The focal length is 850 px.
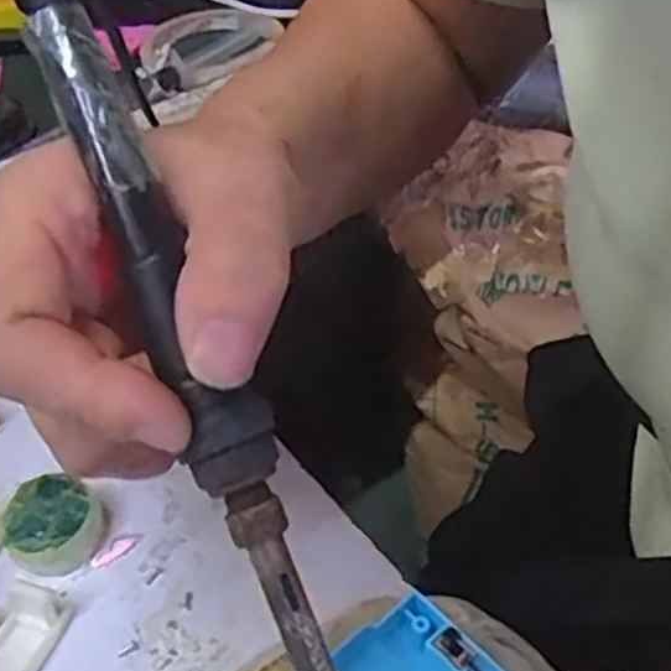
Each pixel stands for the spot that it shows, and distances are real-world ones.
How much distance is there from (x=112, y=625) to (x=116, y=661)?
0.49 inches

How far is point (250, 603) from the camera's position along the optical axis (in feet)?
0.913

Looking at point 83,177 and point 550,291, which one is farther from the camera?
point 550,291

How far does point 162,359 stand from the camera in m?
0.192

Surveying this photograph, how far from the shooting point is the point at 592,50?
0.241 m

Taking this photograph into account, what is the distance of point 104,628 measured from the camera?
27.3cm

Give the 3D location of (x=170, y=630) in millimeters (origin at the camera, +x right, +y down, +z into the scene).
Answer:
(-53, 95, 271)

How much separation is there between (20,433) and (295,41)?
0.194 metres

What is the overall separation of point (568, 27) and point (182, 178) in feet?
0.438

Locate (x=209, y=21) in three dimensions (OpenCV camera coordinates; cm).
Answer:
(-8.8, -21.9, 59.4)

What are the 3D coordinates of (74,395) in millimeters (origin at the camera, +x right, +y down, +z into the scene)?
(-52, 12, 167)

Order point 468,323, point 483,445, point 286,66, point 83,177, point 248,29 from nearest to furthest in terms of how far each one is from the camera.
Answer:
point 83,177, point 286,66, point 248,29, point 468,323, point 483,445

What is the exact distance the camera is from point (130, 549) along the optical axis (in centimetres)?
29.5

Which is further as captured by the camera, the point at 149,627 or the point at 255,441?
the point at 149,627

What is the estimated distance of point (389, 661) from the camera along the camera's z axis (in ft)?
0.738

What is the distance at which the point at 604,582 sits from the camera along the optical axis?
1.105 feet

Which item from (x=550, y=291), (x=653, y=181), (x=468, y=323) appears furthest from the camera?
(x=550, y=291)

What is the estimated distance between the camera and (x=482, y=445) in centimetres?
100.2

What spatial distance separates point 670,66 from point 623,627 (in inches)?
8.13

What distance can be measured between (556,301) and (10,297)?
0.833 metres

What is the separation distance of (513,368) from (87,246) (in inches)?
27.15

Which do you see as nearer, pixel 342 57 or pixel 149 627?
pixel 149 627

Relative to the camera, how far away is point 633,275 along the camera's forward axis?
0.780ft
